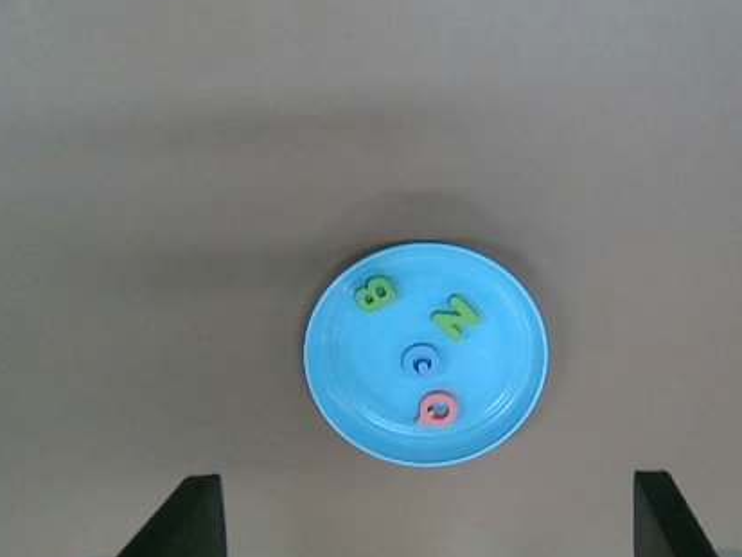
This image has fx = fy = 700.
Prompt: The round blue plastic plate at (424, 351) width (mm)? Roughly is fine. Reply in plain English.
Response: Width-wise, the round blue plastic plate at (424, 351) comes in at 196 millimetres.

